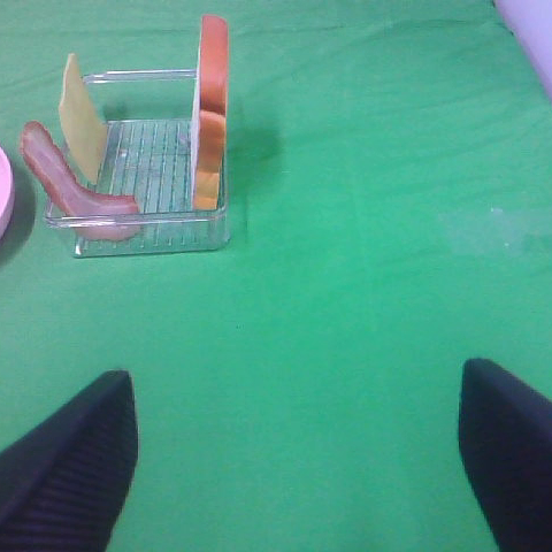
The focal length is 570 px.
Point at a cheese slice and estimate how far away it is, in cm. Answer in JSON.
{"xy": [82, 127], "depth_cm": 50.0}
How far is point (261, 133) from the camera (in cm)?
56.0
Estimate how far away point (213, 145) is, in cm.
43.7
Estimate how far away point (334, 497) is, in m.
0.34
